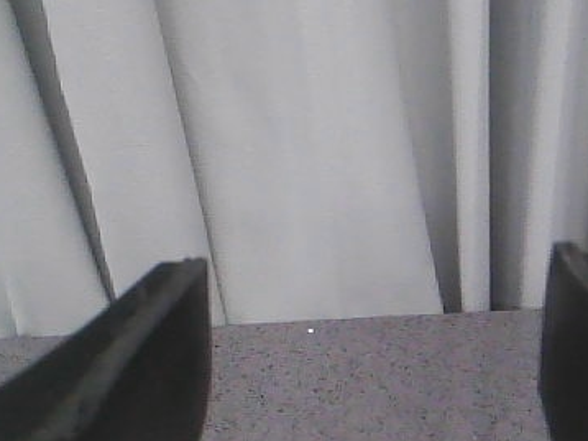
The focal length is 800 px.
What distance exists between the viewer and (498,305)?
2.444 feet

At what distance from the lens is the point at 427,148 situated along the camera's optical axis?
66.4 centimetres

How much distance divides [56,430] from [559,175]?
63.4 centimetres

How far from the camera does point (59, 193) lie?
659mm

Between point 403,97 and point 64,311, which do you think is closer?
point 403,97

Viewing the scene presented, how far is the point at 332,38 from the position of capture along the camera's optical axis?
0.59 metres

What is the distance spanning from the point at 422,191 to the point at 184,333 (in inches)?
23.25

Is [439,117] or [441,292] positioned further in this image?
[441,292]

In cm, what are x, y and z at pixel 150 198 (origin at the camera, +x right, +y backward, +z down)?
(-11.3, -65.4, -1.8)

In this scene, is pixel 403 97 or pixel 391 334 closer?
pixel 403 97

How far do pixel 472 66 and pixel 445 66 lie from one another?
23 mm

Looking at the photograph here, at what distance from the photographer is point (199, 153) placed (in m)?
0.66

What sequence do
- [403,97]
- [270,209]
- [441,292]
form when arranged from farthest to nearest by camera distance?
[441,292] → [270,209] → [403,97]

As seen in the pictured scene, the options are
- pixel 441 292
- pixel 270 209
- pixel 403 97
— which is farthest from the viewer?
pixel 441 292

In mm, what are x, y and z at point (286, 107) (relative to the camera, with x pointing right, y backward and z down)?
(-6, -631, -88)

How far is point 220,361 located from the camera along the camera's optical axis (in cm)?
69.5

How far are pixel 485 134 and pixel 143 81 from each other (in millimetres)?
269

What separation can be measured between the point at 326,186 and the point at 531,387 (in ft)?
0.74

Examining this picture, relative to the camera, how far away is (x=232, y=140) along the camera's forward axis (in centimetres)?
65.5

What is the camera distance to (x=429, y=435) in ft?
1.99

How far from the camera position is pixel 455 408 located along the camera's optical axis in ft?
2.05

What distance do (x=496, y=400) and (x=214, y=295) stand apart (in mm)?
254

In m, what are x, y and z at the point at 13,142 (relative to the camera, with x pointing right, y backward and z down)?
(-0.209, -0.629, -0.060)
